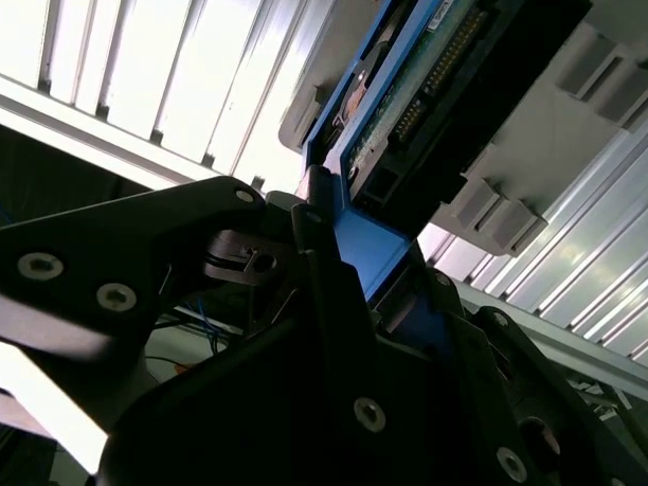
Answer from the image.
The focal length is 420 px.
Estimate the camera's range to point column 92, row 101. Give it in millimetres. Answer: 291
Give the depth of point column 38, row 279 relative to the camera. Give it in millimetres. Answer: 66
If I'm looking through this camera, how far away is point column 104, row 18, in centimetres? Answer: 26.4
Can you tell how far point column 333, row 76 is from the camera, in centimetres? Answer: 27.2
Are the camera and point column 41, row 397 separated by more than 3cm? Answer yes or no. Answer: yes
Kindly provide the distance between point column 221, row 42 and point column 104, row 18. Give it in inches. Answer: 3.0
